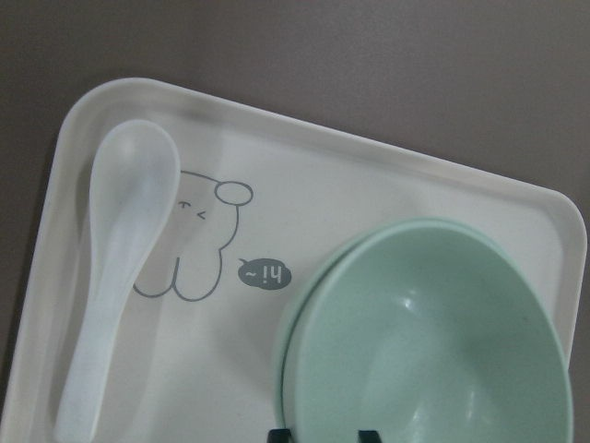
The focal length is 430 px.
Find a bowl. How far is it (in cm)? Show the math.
Location: (420, 339)
Edge pixels: (284, 330), (554, 330)
Size in pixels = 554 - 284 = 270 px
True size ≈ 12.8 cm
Distance from the camera = focal length * true size / size in pixels = 430 * 12.8 / 270 = 20.4 cm
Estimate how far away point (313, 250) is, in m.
0.23
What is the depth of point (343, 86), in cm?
23.5
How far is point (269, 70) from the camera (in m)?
0.22
